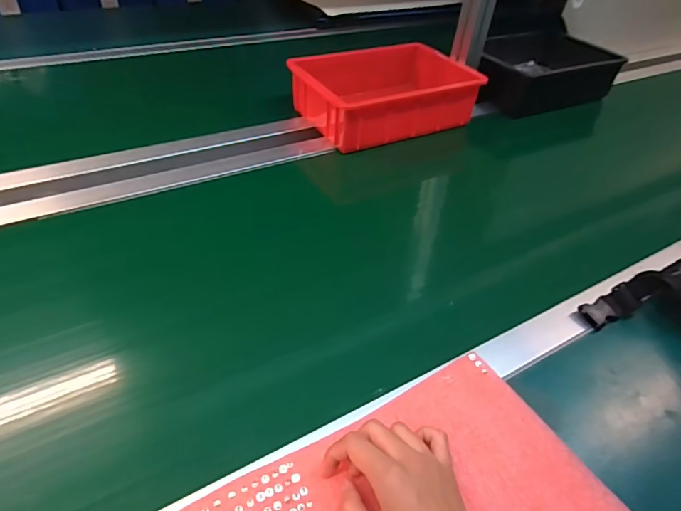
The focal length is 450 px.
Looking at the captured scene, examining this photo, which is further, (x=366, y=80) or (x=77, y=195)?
(x=366, y=80)

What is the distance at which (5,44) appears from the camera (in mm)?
1993

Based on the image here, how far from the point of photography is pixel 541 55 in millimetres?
1045

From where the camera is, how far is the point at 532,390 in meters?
0.428

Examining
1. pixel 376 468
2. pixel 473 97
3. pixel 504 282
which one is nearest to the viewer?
pixel 376 468

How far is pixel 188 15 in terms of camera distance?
7.583ft

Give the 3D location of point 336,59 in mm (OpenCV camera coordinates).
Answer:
(-6, -347, 793)

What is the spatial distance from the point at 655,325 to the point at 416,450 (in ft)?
1.099

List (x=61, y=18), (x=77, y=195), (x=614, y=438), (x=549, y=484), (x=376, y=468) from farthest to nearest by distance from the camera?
(x=61, y=18)
(x=77, y=195)
(x=614, y=438)
(x=549, y=484)
(x=376, y=468)

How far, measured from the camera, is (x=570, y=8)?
1.002 meters

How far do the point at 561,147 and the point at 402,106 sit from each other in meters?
1.091

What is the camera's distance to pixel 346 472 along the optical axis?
338mm

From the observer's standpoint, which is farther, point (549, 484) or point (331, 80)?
point (331, 80)

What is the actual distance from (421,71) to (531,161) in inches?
36.08

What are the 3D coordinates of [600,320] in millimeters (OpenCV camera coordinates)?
(277, 69, 478)

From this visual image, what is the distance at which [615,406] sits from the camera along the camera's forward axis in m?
0.416

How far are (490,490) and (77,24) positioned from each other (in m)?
2.502

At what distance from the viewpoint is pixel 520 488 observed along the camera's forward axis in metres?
0.345

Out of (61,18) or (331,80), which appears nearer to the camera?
(331,80)

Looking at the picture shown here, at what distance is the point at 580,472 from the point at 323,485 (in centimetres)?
20.4

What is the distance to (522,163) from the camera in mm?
1567

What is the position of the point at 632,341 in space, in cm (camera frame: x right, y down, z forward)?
(30.8, 9.1, 47.4)
